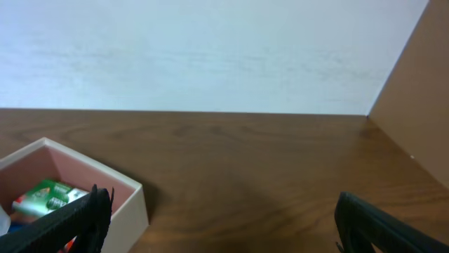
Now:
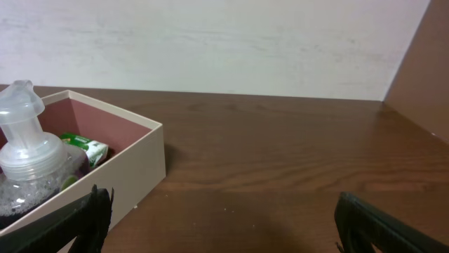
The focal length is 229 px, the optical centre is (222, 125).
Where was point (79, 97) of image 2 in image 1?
[56, 145]
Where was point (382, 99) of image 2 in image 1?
[366, 113]
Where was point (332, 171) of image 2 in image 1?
[312, 209]
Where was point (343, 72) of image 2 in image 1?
[330, 89]
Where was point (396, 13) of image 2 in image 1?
[384, 34]
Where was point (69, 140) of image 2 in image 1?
[48, 190]
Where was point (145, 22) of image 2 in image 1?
[125, 44]
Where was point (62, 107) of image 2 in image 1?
[38, 156]
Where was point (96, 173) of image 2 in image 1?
out of view
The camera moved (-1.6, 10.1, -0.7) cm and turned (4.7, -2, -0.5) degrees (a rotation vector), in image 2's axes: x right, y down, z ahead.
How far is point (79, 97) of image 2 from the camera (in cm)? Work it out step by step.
Same point in image 1: (56, 145)
Lens distortion: small
With the camera's turn undone = (56, 145) rotated by (-4.7, 2, 0.5) degrees = (66, 162)
Disparity in y = 162 − 97 = 65 px
Pixels from centre = 162 − 125 = 37 px
Depth = (focal length × move down − pixels from centre × move ahead) ÷ disparity = (229 × 10.1 − 37 × (-0.7)) ÷ 65 = (2312.9 − (-25.9)) ÷ 65 = 2338.8 ÷ 65 = 36.0 cm
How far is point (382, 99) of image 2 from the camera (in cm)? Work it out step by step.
Same point in image 1: (366, 113)
Lens distortion: small
With the camera's turn undone = (366, 113) rotated by (-4.7, 2, 0.5) degrees = (377, 133)
Disparity in y = 133 − 99 = 34 px
Pixels from centre = 133 − 125 = 8 px
Depth = (focal length × move down − pixels from centre × move ahead) ÷ disparity = (229 × 10.1 − 8 × (-0.7)) ÷ 34 = (2312.9 − (-5.6)) ÷ 34 = 2318.5 ÷ 34 = 68.2 cm
